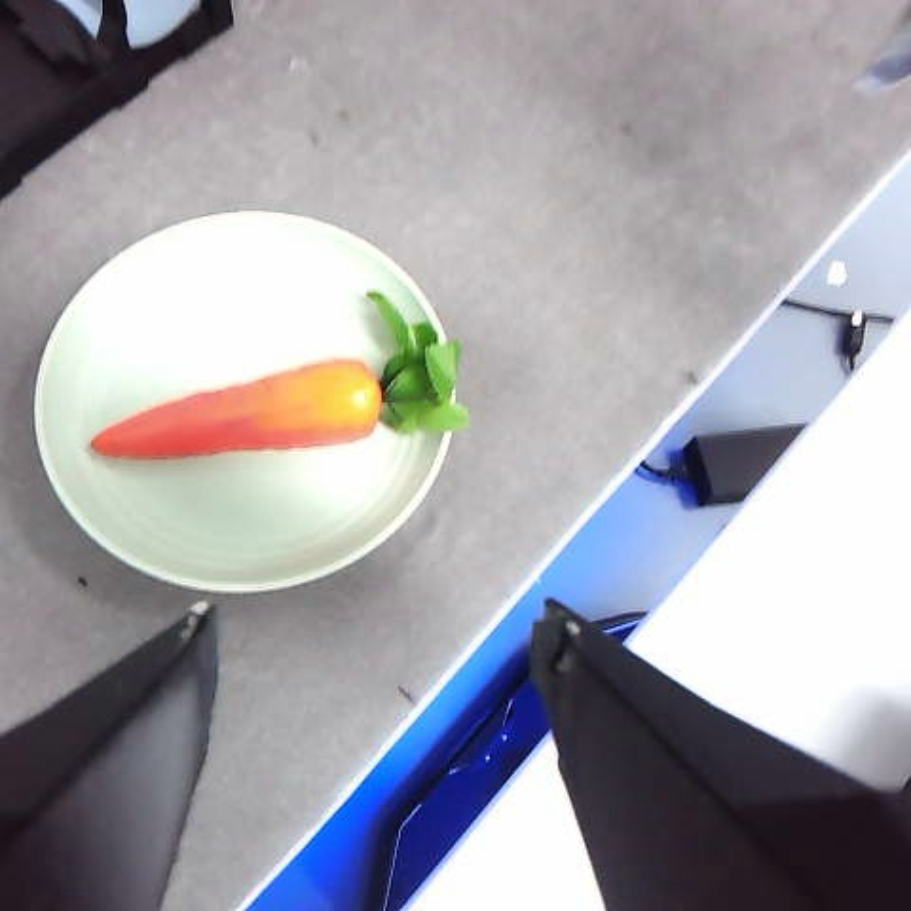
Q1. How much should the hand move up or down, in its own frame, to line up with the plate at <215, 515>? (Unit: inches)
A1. Down by 4.0 in.

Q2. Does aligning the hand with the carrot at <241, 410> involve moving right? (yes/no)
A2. No.

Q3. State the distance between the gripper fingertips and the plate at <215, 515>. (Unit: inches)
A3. Around 11.9 in.

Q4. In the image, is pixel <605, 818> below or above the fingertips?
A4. Below.

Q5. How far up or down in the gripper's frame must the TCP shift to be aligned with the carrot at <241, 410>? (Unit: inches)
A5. Down by 2.0 in.

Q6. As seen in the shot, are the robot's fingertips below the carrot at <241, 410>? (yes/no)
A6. Yes.

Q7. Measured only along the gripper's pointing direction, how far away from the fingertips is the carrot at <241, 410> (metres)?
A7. Around 0.281 m.

